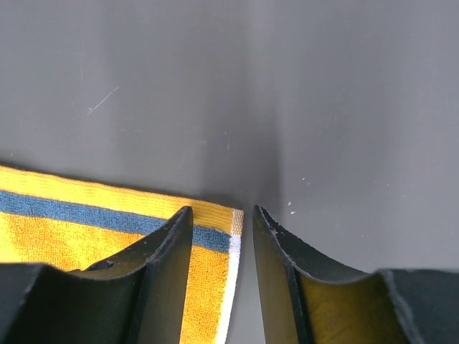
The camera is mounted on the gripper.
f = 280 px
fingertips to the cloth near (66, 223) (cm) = 9.8
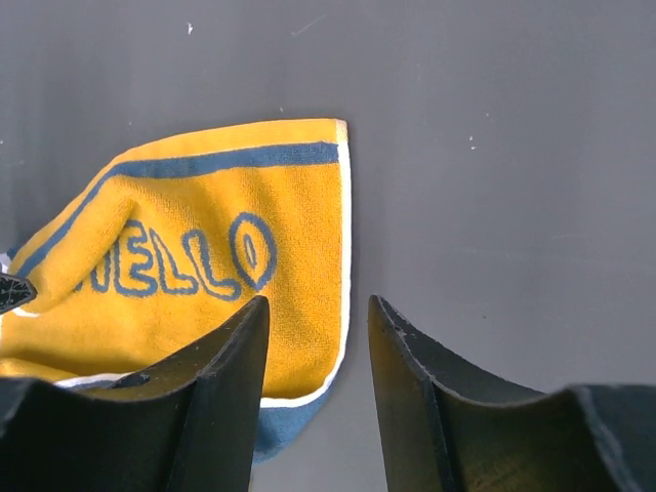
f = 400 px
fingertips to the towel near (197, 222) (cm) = 11.4
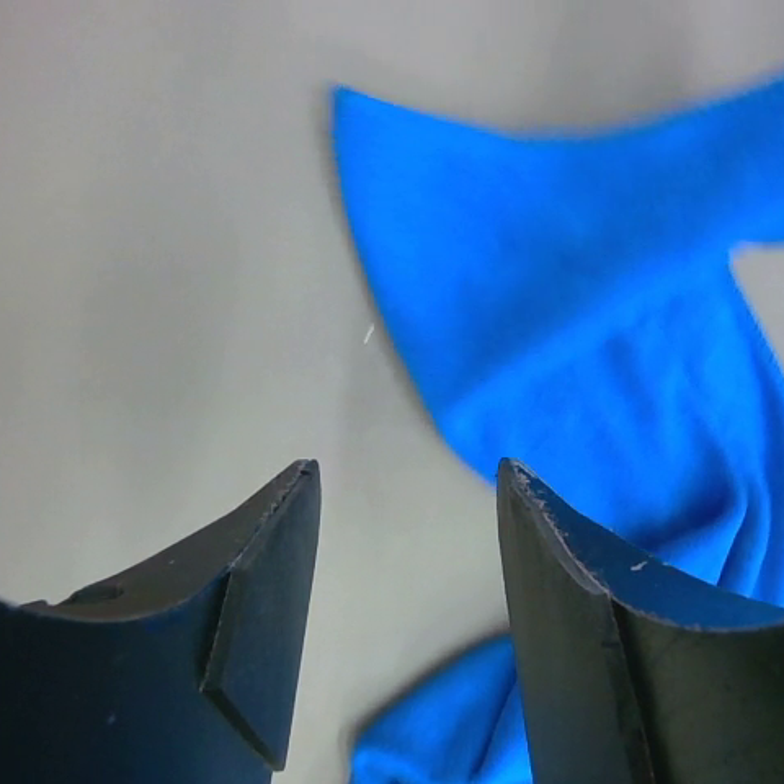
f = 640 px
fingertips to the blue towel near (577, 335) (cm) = 16.5
